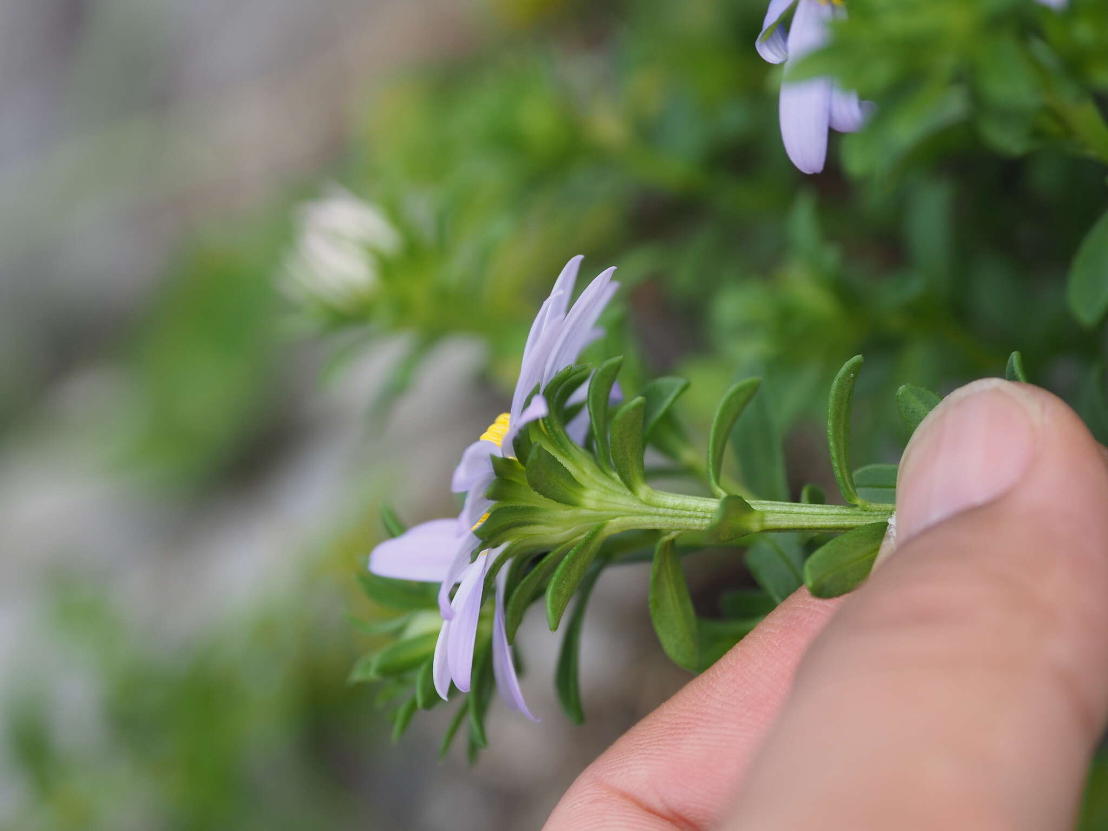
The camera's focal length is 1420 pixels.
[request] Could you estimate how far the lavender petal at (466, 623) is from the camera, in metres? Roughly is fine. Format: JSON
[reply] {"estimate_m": 0.11}
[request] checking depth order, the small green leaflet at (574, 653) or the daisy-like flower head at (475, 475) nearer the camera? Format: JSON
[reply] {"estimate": "daisy-like flower head"}
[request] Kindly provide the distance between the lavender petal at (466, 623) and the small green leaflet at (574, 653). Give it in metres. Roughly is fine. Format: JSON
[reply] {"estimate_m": 0.02}
